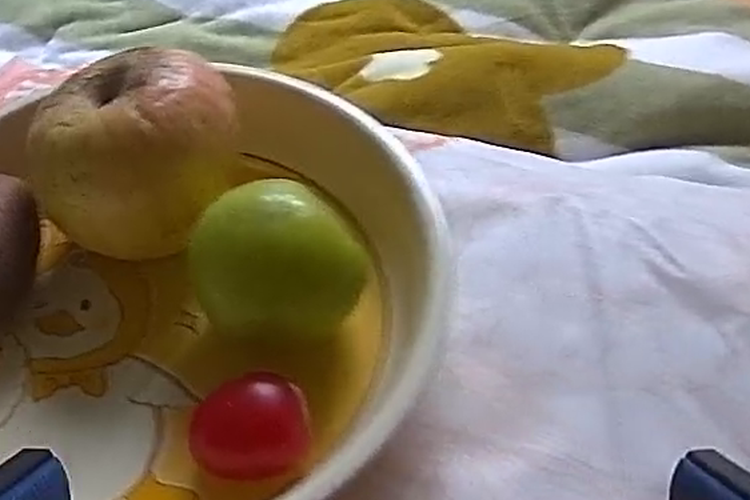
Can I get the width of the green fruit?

2.1 inches

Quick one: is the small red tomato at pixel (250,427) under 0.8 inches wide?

No

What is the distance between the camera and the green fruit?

11.1 inches

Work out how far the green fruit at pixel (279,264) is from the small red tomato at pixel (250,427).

1.9 inches

